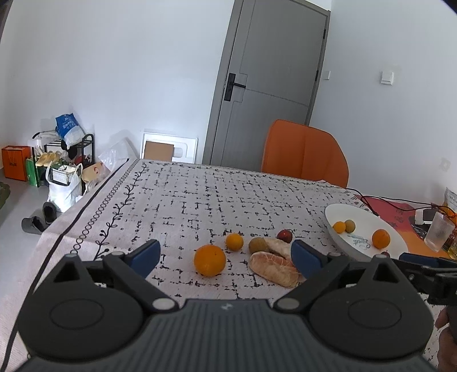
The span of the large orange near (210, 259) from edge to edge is 0.038 m.
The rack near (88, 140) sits 1.529 m from the camera.
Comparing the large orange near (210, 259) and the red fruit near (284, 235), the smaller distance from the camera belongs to the large orange.
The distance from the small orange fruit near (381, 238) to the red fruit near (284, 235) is 0.221 m.
